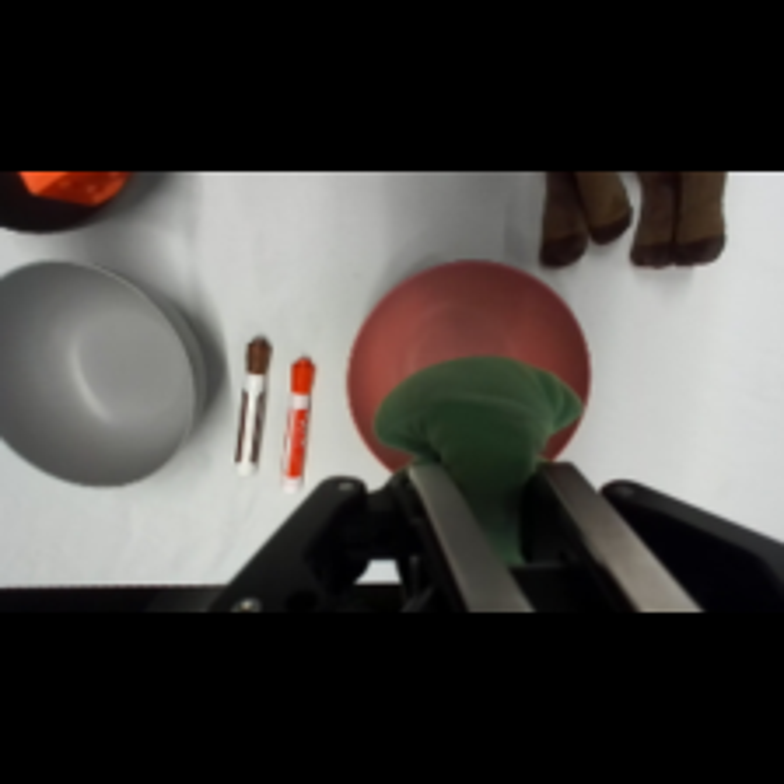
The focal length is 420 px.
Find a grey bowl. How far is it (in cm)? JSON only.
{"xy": [103, 383], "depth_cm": 37.7}
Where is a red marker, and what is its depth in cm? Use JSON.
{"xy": [302, 372], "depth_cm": 35.7}
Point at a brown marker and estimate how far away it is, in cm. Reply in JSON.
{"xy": [250, 446], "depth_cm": 37.6}
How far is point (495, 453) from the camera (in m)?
0.12
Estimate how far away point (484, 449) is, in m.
0.12
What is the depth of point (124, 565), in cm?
43.2
